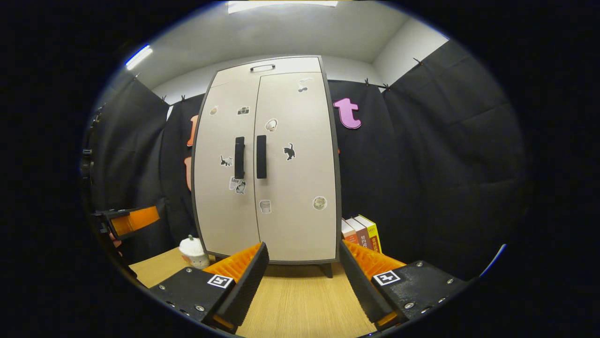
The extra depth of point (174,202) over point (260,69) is 28 cm.
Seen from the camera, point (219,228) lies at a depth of 44 cm.
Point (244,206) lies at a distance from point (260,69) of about 64 cm.
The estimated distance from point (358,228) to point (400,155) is 72 cm.
